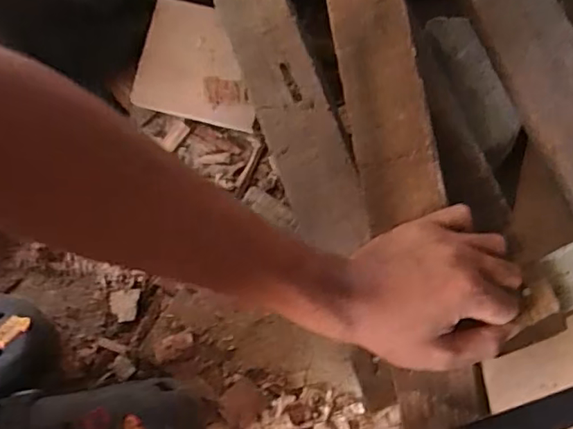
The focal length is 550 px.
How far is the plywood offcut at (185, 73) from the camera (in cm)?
55.1
